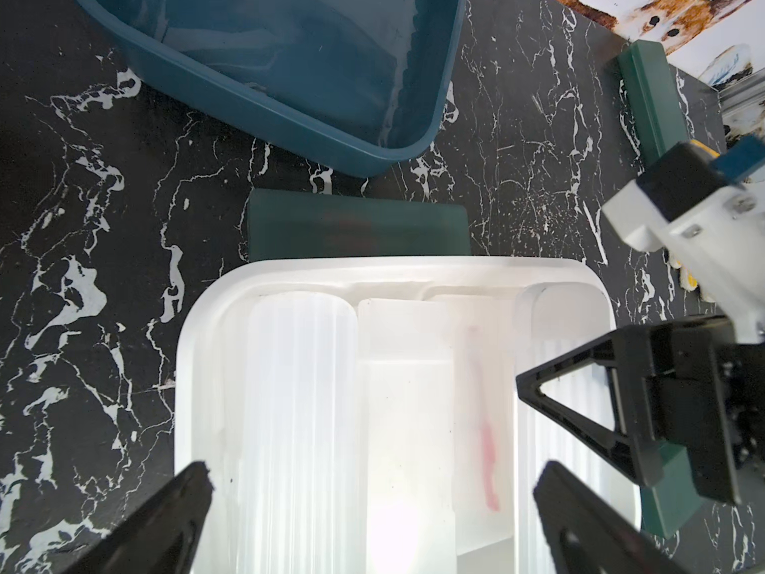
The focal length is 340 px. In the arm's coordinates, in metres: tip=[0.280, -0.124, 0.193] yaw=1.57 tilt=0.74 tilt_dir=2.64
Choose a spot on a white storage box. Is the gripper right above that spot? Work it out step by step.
White storage box: pixel (348, 502)
Spot straight below the gripper: (293, 407)
Error right in the image: about 0.037 m
Error up in the image: about -0.057 m
Image right, in the arm's axes = (cos(yaw), sin(yaw)) = (cos(1.57), sin(1.57)) = (0.001, 1.000)
Image up, in the arm's axes = (-sin(yaw), cos(yaw)) = (-1.000, 0.001)
Move = error right * image right + error up * image up = 0.037 * (0.001, 1.000) + (-0.057) * (-1.000, 0.001) = (0.057, 0.037) m
New position = tip + move = (0.280, -0.124) + (0.057, 0.037) = (0.337, -0.087) m
Distance to move = sqrt(0.057^2 + 0.037^2) = 0.068 m
Lined up (within 0.02 m)? 0.068 >= 0.02, so no
